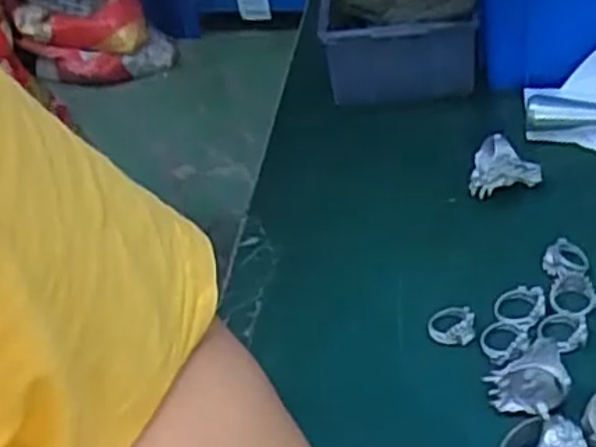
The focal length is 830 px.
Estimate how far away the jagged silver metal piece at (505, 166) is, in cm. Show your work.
Endpoints: (470, 174), (542, 174)
True size ≈ 3.9 cm
Size in pixels = 542 − 470 = 72 px
Depth = focal length × true size / size in pixels = 830 × 3.9 / 72 = 45.0 cm
